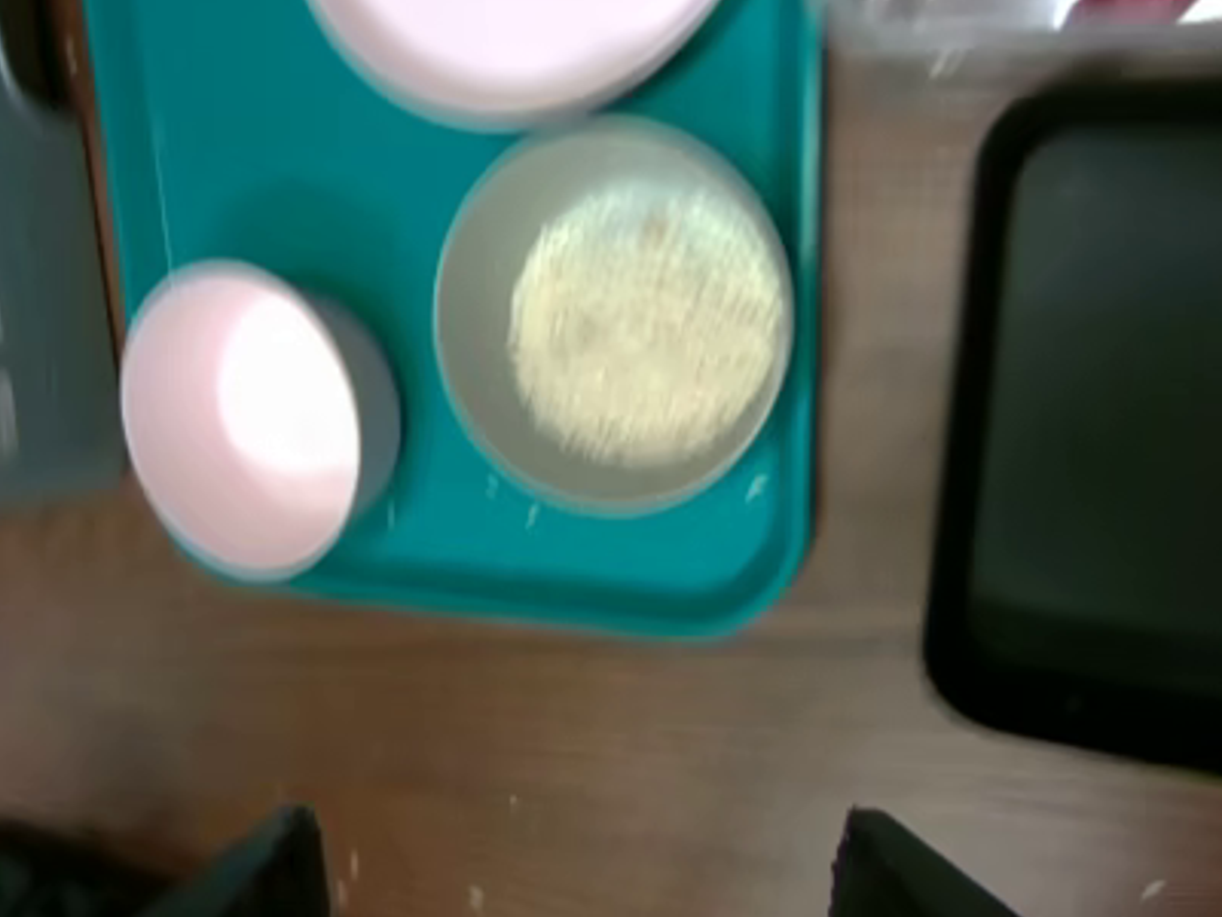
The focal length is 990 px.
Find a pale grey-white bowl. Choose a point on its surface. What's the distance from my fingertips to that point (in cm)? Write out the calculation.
Where the fingertips would meet: at (572, 861), depth ≈ 9.5 cm
Pale grey-white bowl: at (621, 151), depth ≈ 31.3 cm
Forward = object depth - fingertip depth = 31.3 - 9.5 = 21.8 cm
Right of the fingertips ≈ 1.5 cm
Down from the fingertips ≈ -14.4 cm
Straight-line distance = sqrt(forward^2 + right^2 + down^2) = sqrt(21.8^2 + 1.5^2 + (-14.4)^2) = 26.2 cm
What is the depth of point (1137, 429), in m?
0.298
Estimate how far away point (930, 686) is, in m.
0.344
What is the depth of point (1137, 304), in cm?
29.1
